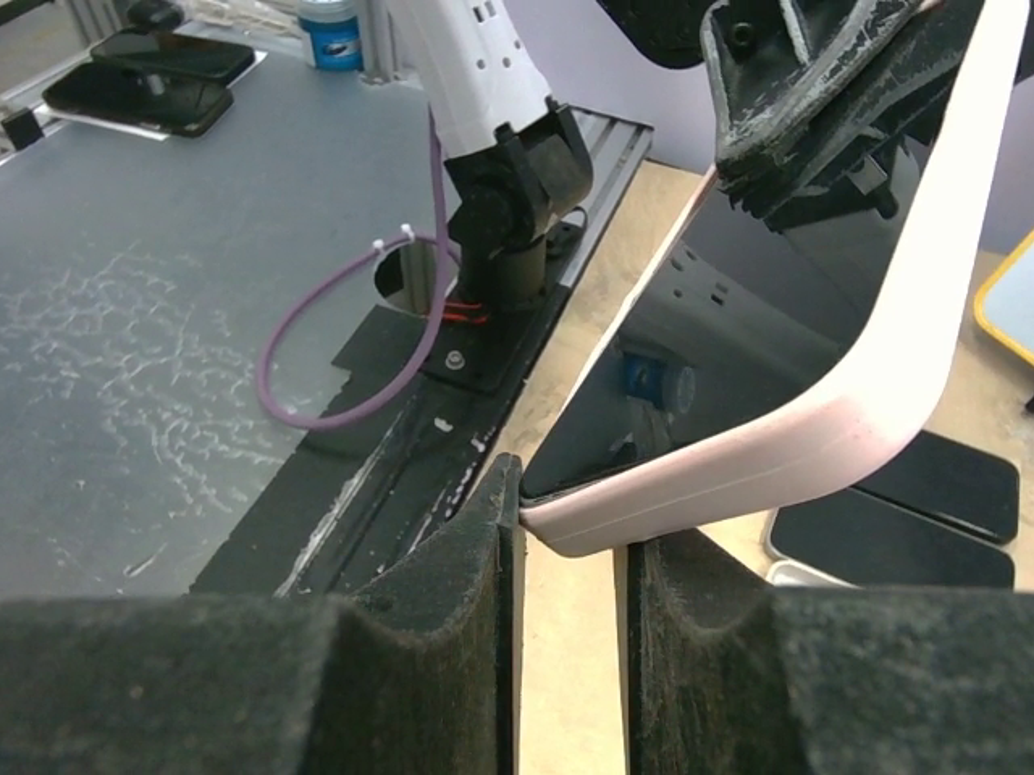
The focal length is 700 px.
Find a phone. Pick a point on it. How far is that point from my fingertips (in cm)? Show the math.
Where the fingertips would meet: pixel (574, 470), depth ≈ 15.0 cm
Phone: pixel (167, 104), depth ≈ 66.3 cm
Ahead = object depth − fingertip depth = 66.3 − 15.0 = 51.3 cm
Right of the fingertips ≈ -39.4 cm
Down from the fingertips ≈ -29.7 cm
Total distance = √(ahead² + right² + down²) = √(51.3² + (-39.4)² + (-29.7)²) = 71.2 cm
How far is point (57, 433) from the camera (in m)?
0.436
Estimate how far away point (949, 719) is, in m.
0.031
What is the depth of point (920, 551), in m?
0.433
